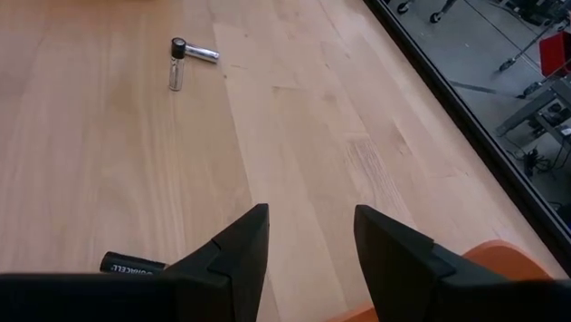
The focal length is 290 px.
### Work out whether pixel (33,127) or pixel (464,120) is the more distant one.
pixel (464,120)

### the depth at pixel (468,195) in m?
0.284

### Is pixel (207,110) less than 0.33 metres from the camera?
Yes

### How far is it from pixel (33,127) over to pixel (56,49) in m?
0.076

